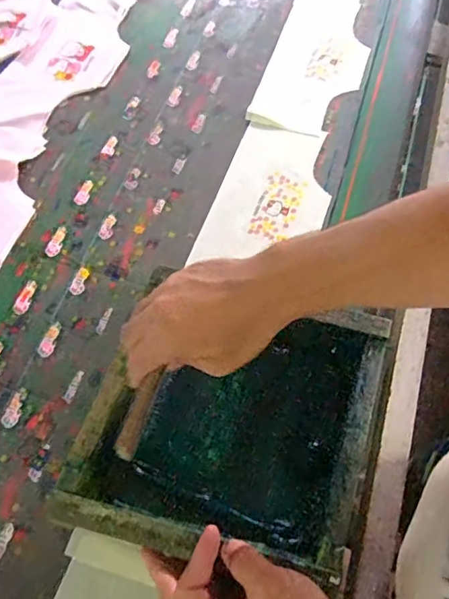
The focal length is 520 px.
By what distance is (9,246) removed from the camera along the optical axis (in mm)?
649

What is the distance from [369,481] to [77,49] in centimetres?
72.9

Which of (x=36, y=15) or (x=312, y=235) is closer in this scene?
(x=312, y=235)

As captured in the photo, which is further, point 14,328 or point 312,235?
point 14,328

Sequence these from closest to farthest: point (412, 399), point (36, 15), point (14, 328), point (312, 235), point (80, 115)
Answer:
point (312, 235)
point (412, 399)
point (14, 328)
point (80, 115)
point (36, 15)

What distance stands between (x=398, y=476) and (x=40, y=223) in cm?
50.2

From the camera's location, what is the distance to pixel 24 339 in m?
0.590

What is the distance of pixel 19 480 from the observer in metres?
0.526

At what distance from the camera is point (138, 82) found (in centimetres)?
75.8

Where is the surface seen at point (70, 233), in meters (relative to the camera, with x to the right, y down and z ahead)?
(-0.184, -0.081, 0.650)

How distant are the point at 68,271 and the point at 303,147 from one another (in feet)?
1.093

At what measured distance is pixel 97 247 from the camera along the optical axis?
2.084 ft

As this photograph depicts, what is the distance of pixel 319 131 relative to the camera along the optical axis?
2.240 feet

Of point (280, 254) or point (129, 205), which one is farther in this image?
point (129, 205)

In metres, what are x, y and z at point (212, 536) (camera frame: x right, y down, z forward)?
(-0.008, 0.183, 0.416)

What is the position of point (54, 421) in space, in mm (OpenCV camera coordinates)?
(-168, 121, 548)

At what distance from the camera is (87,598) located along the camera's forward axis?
0.475 m

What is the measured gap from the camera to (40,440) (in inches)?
21.33

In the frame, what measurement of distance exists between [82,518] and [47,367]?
0.173m

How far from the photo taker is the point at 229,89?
0.730 metres

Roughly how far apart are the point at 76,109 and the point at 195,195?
23.5 centimetres

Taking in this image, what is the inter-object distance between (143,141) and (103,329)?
273mm

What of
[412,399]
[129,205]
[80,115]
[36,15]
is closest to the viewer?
[412,399]
